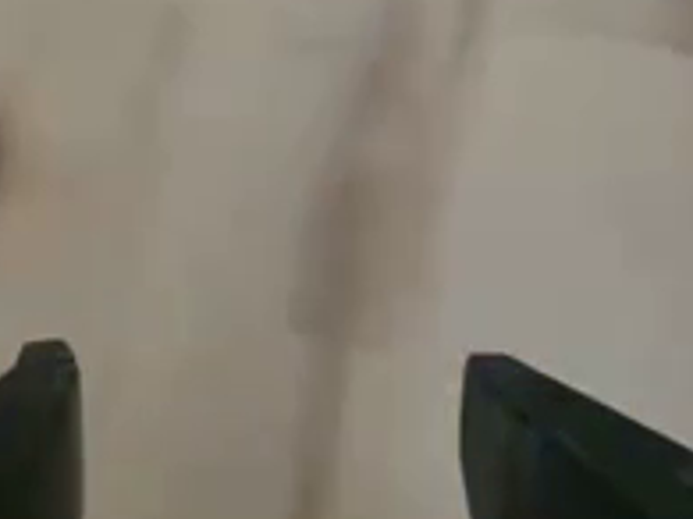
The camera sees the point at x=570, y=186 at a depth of 20 cm.
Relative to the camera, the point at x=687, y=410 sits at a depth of 20 cm.
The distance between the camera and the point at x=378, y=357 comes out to 20 cm.
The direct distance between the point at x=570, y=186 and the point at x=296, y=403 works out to 6 cm.
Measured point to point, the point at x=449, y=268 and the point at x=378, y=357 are 2 cm apart.
